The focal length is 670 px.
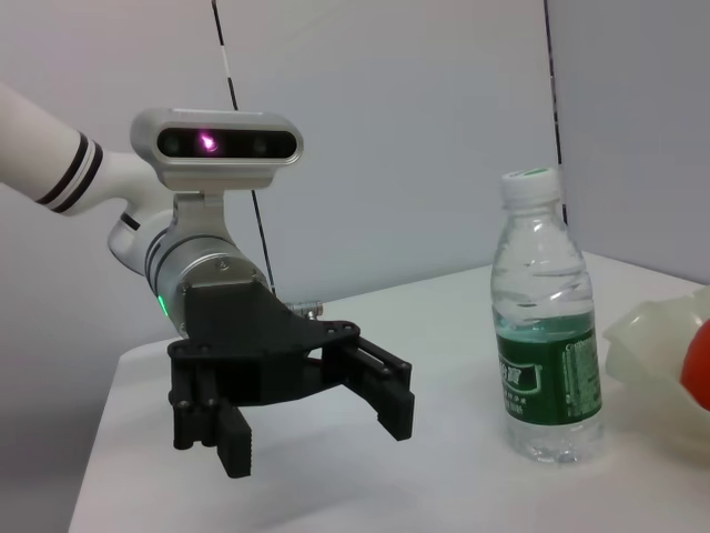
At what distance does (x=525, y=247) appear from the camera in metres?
0.392

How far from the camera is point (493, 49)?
0.849 meters

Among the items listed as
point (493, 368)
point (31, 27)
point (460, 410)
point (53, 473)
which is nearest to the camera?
point (460, 410)

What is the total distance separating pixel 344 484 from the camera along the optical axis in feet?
1.414

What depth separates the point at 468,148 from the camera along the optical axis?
86.9 cm

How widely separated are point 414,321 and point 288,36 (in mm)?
367

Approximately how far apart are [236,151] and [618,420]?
0.306 meters

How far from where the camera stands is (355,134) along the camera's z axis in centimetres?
83.5

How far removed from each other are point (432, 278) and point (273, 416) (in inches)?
15.79

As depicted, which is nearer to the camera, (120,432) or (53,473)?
(120,432)

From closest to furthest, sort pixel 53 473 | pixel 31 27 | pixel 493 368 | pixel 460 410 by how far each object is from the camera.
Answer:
1. pixel 460 410
2. pixel 493 368
3. pixel 31 27
4. pixel 53 473

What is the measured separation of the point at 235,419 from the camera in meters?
0.265

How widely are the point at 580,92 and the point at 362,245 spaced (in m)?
0.326

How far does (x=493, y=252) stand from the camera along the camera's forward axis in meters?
0.905

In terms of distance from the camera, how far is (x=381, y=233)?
0.869 metres

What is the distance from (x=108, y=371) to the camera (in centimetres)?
82.5

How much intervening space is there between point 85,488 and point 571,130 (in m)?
0.682

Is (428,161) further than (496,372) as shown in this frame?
Yes

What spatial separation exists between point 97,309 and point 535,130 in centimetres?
59.4

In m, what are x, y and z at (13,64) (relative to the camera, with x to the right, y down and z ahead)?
(-0.380, -0.222, 0.740)

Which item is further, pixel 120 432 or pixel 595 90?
pixel 595 90

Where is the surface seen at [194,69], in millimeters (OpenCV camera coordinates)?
(-194, -230, 782)

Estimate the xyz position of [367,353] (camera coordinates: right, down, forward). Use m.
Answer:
(0.003, 0.042, 0.328)
